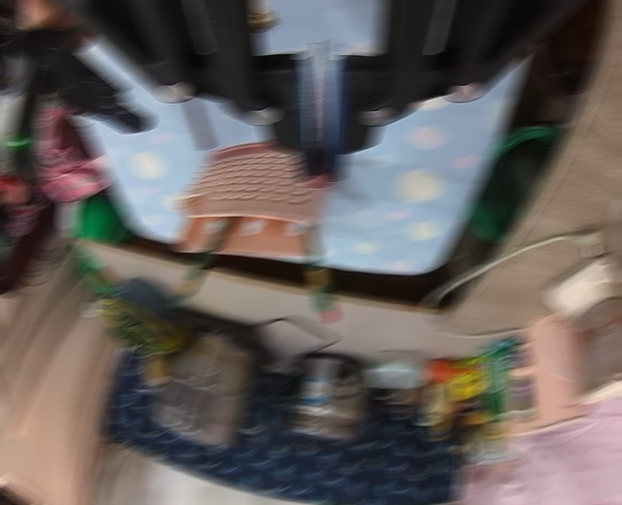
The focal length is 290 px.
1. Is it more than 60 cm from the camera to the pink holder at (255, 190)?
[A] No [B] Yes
[A]
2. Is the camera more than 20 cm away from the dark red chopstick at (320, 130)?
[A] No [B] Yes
[A]
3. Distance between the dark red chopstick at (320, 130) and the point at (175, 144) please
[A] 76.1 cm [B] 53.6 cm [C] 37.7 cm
[C]
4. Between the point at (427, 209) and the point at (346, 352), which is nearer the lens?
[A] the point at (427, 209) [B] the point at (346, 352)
[A]
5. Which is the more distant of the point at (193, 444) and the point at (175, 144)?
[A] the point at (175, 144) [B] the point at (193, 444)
[B]
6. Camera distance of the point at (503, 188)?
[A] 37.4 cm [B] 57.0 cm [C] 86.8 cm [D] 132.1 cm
[B]
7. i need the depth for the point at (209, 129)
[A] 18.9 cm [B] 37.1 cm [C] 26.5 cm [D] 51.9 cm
[B]
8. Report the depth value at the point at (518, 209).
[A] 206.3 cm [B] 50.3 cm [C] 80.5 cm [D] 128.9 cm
[B]
